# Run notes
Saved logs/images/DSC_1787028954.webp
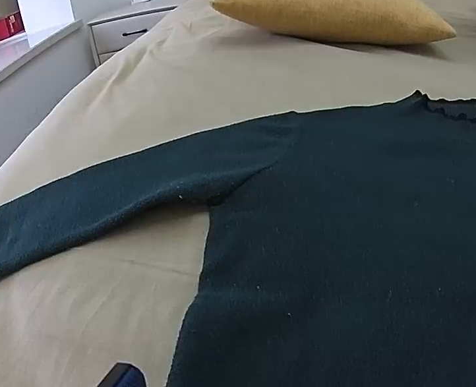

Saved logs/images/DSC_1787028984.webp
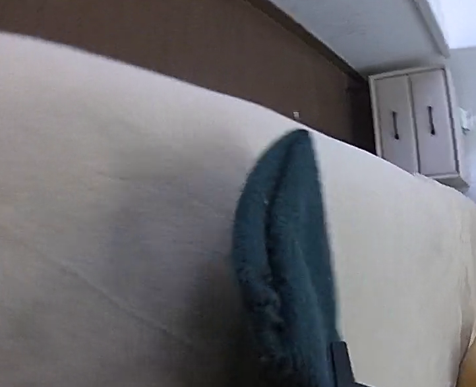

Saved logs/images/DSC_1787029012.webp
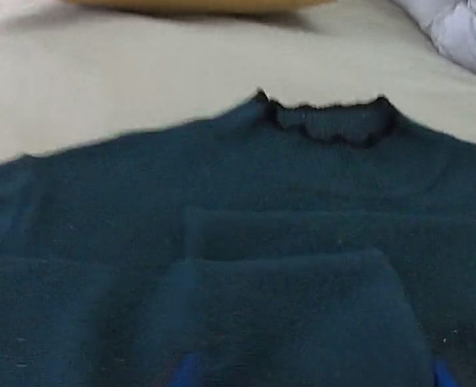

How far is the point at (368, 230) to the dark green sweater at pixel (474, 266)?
2.4 inches
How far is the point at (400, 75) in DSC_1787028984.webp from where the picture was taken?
67.5 inches
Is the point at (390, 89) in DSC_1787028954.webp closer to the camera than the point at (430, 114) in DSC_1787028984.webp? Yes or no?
yes
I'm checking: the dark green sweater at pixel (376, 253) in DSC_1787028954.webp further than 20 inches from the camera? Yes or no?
no
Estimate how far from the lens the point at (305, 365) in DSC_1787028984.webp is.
3.6 inches
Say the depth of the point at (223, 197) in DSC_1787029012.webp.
8.3 inches
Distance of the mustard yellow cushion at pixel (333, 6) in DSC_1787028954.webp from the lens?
25.0 inches
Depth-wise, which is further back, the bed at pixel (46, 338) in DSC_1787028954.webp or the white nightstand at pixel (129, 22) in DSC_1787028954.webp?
the white nightstand
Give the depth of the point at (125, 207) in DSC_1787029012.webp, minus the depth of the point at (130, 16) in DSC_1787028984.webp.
-26.8 inches
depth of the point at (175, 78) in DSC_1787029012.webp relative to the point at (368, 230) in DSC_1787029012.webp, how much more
5.2 inches
